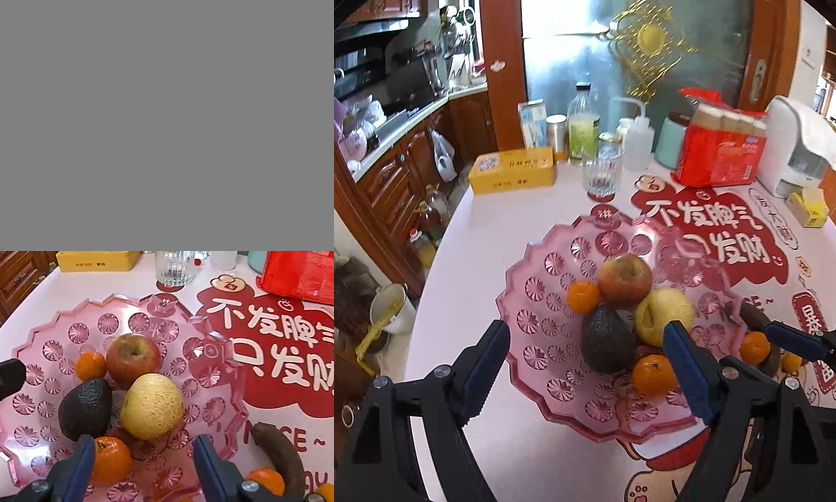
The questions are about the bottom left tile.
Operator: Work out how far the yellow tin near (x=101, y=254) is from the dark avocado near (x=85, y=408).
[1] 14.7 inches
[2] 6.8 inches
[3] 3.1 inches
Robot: 1
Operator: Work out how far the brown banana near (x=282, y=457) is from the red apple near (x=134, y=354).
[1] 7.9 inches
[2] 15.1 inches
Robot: 1
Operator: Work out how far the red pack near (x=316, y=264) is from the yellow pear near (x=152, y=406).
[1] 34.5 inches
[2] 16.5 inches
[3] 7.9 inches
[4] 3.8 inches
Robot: 2
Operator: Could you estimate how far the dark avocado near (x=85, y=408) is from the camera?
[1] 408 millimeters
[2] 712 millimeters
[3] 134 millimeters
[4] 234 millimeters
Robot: 4
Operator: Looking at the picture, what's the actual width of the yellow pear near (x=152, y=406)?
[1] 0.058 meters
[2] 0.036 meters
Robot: 1
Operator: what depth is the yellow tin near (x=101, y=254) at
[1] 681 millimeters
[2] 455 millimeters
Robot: 2
